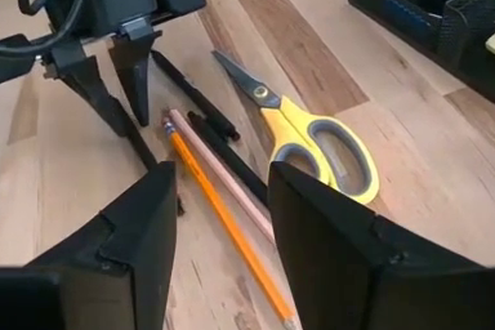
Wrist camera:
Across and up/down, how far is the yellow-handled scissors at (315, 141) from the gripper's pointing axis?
Right 75 millimeters and down 67 millimeters.

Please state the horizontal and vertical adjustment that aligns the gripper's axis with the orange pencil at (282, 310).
Right 40 millimeters and down 127 millimeters.

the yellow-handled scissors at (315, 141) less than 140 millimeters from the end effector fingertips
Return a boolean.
False

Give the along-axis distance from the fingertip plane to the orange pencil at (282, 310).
78 millimeters.

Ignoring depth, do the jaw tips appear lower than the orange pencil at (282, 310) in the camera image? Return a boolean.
False.

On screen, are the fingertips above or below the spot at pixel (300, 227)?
Above.

